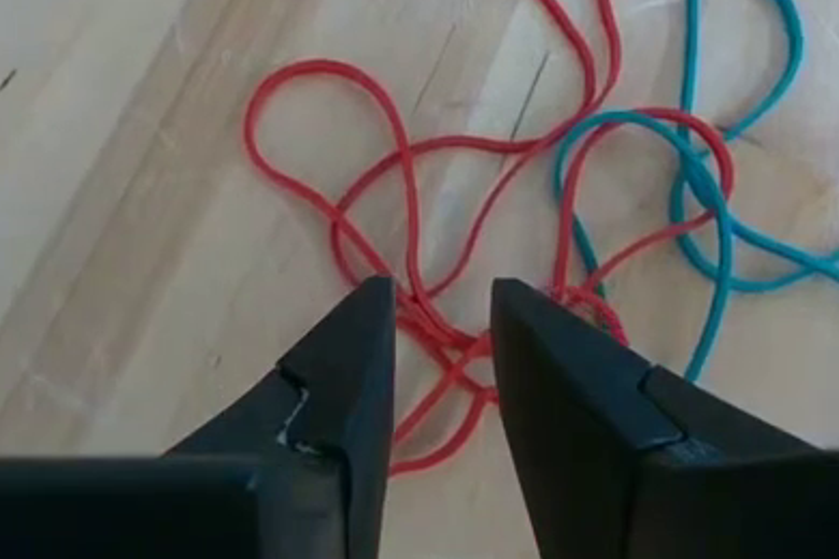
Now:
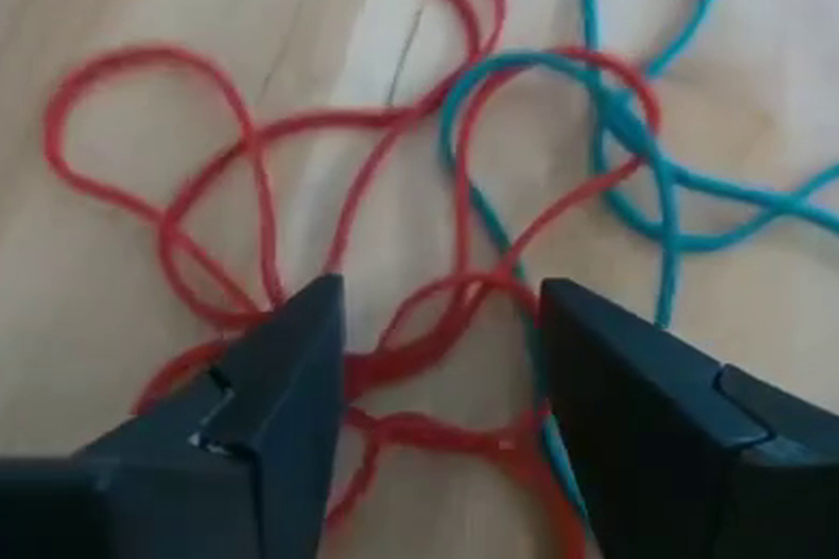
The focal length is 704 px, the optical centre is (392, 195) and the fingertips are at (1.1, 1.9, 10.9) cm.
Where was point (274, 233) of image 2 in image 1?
[417, 233]
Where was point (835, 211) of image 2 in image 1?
out of view
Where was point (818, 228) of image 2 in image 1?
out of view
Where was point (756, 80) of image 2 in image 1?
[818, 151]
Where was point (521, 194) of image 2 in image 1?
[611, 228]
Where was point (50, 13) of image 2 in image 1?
[248, 20]
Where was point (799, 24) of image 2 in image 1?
out of view
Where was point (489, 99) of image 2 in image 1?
[595, 146]
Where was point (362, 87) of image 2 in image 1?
[494, 117]
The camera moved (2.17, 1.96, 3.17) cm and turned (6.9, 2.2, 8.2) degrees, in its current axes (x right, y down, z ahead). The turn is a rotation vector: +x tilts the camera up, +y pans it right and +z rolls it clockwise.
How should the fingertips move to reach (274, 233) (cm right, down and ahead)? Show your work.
Match in image 1: (417, 233)
Lens distortion: small
Corrected for the turn = (417, 233) rotated by (-6.9, -2.2, -8.2) degrees = (402, 317)
Shift in x = 402 - 274 = 128 px
Pixels from centre = 402 - 392 = 10 px
Depth = (focal length * move right - pixels from centre * move ahead) / shift = (704 * 2.17 - 10 * 3.17) / 128 = (1527.68 - 31.7) / 128 = 1495.98 / 128 = 11.7 cm
Right of the camera = (x - centre x) * depth / focal length = (274 - 392) * 11.7 / 704 = -2.0 cm
Down from the camera = (y - centre y) * depth / focal length = (233 - 195) * 11.7 / 704 = 0.6 cm
Offset = (right, down, depth) - fingertips = (-2.0, 0.6, 11.7) - (1.1, 1.9, 10.9) = (-3.1, -1.3, 0.8) cm
Would the fingertips close on that exact spot? maybe
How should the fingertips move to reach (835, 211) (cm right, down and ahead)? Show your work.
Match in image 1: out of view, so can't triangulate
Estimated depth ≈ 13.2 cm
Right of the camera = (x - centre x) * depth / focal length = (835 - 392) * 13.2 / 704 = 8.3 cm
Down from the camera = (y - centre y) * depth / focal length = (211 - 195) * 13.2 / 704 = 0.3 cm
Offset = (right, down, depth) - fingertips = (8.3, 0.3, 13.2) - (1.1, 1.9, 10.9) = (7.2, -1.6, 2.3) cm
Would the fingertips close on that exact spot? no
